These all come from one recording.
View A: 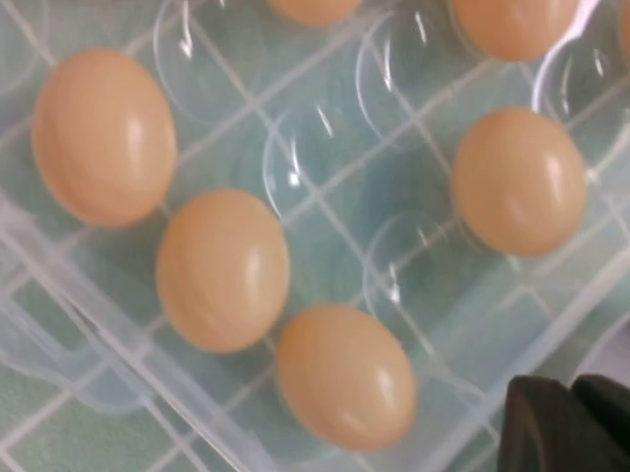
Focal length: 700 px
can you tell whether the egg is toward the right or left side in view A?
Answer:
left
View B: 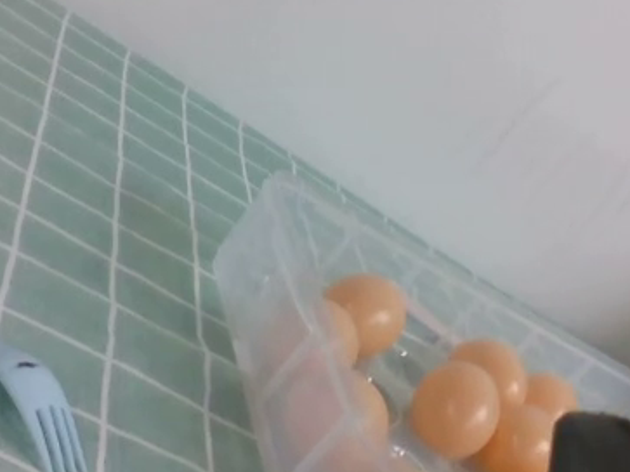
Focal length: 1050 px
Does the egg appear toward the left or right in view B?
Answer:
right
